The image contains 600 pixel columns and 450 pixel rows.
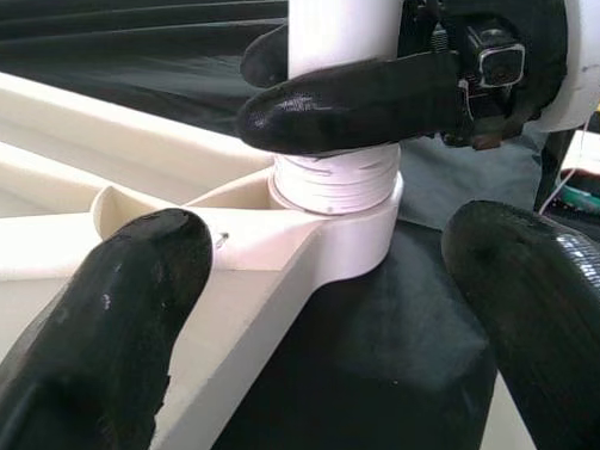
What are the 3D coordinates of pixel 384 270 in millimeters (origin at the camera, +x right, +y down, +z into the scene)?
(42, 22, 243)

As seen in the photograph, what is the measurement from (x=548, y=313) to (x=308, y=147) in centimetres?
8.7

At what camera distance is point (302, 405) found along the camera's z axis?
188mm

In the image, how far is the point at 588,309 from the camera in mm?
63

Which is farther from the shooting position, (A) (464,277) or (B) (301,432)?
(B) (301,432)

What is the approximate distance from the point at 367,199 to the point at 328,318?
0.057 meters

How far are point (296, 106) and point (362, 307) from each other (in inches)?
4.56

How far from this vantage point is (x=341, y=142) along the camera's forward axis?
140 millimetres

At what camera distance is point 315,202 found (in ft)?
0.653

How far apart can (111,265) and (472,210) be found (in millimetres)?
65

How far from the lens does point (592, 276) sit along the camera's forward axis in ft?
0.221

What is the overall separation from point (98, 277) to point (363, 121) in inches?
3.62

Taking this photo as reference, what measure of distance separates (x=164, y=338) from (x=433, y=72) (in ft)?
0.343

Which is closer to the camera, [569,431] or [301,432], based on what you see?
[569,431]

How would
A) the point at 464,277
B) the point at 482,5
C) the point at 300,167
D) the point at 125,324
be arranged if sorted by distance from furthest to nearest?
1. the point at 300,167
2. the point at 482,5
3. the point at 464,277
4. the point at 125,324

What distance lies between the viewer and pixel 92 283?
0.067 metres

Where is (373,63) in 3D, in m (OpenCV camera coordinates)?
(0.022, -0.047, 0.141)

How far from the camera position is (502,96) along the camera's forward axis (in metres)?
0.145

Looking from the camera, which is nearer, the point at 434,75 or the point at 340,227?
the point at 434,75

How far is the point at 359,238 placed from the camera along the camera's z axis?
21.4 centimetres

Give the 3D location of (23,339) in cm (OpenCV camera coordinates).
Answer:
(-3.5, 1.5, 6.2)

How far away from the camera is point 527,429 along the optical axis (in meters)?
0.073

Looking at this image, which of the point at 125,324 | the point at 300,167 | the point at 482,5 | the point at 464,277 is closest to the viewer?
the point at 125,324
